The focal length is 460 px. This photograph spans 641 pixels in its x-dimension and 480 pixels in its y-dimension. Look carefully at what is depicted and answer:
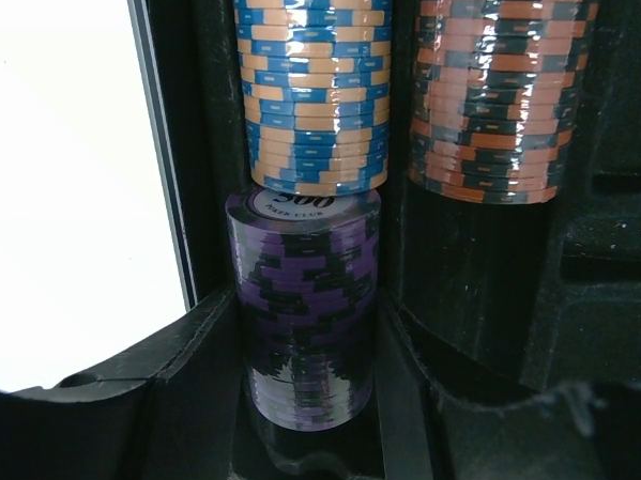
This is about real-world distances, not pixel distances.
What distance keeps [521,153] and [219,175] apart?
0.081m

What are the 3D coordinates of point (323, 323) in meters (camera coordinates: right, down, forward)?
(0.001, 0.021, 0.118)

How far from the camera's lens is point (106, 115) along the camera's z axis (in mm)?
176

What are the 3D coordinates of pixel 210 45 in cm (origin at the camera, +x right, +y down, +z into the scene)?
(-2.8, -5.0, 11.8)

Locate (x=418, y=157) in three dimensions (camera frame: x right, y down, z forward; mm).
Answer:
(25, -21, 115)

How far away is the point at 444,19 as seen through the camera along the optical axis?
9.7 cm

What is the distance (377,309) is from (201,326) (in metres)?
0.048

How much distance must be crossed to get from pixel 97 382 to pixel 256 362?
6.1cm

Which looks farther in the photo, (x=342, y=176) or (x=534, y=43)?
(x=342, y=176)

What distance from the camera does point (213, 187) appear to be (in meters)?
0.137

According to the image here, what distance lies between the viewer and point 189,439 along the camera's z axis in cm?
8.8

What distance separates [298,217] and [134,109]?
0.096m

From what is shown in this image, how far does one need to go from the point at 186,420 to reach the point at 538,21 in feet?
0.337

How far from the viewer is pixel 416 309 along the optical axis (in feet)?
0.534

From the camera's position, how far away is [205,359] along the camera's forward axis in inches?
3.86

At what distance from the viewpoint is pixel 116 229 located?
0.657ft

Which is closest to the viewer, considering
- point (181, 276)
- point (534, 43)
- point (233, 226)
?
point (534, 43)

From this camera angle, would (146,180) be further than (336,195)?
Yes

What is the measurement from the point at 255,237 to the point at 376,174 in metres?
0.037

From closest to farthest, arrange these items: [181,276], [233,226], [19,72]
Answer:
[233,226]
[181,276]
[19,72]

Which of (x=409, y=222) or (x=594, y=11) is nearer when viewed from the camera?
(x=594, y=11)

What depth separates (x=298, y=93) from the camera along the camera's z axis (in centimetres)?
10.8

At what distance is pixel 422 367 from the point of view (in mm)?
81
